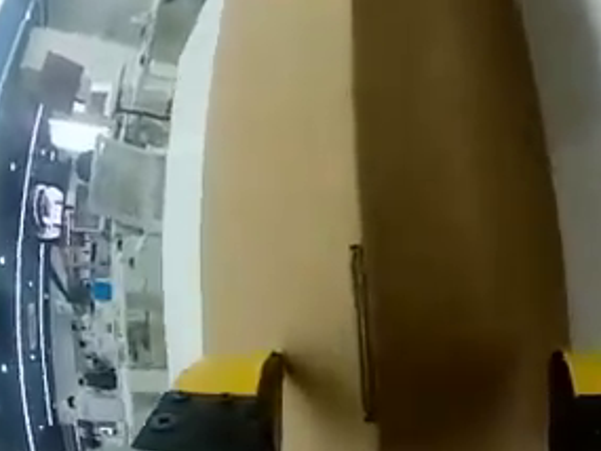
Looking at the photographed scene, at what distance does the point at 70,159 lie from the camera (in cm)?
315.0

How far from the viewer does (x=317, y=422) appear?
4.81 inches

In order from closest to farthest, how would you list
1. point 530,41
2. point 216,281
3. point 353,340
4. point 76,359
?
point 353,340 → point 530,41 → point 216,281 → point 76,359

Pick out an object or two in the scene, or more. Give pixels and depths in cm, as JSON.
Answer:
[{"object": "plain brown cardboard shoe box", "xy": [382, 135], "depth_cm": 11.4}]

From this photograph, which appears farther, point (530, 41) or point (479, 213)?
point (530, 41)

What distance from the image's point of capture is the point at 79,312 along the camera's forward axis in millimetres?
4930

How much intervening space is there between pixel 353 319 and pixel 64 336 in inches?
237.69

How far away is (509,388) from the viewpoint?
11.8 centimetres

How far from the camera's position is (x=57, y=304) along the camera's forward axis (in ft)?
16.688

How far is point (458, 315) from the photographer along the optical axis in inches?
4.49

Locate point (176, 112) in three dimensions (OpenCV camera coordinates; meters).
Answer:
(-0.313, -0.261, 1.035)

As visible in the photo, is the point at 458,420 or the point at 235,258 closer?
the point at 458,420

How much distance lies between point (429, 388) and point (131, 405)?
10.814 feet

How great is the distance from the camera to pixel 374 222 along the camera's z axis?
0.355ft

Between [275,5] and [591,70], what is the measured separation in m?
0.131

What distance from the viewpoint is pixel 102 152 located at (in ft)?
7.277

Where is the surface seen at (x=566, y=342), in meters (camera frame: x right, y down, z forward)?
(0.093, 0.046, 0.138)

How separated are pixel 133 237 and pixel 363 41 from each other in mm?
2785
